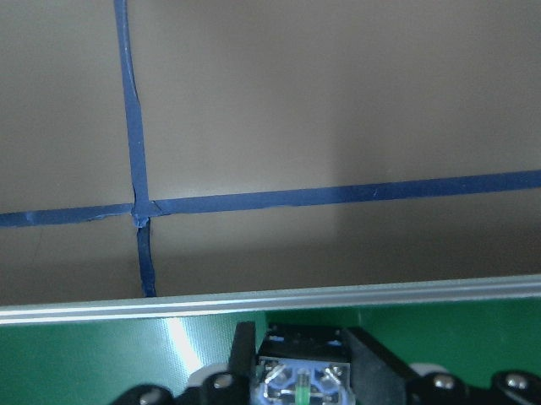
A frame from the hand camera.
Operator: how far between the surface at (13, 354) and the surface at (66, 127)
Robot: Somewhere around 136 millimetres.
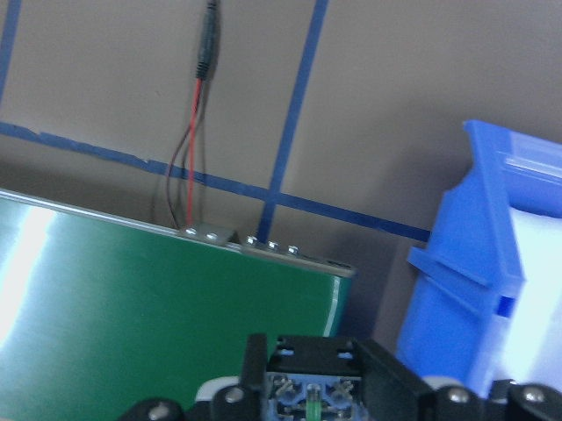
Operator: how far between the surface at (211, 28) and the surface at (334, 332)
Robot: Somewhere around 247 millimetres.
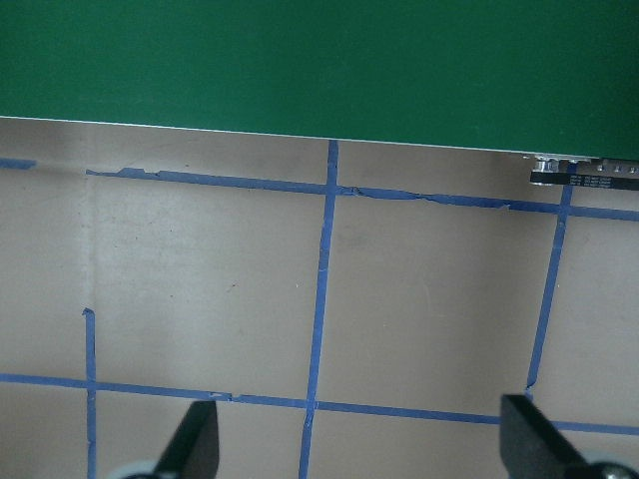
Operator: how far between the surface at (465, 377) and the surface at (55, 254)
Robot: Somewhere around 461 millimetres.
